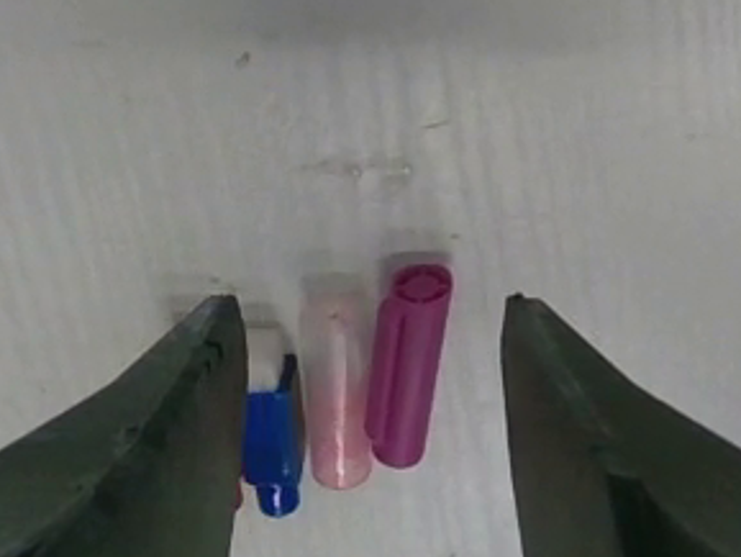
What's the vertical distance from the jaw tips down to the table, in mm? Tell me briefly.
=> The tool tip's height over the table is 58 mm.
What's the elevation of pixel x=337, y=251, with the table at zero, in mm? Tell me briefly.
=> Relative to the table, the height of pixel x=337, y=251 is 0 mm.
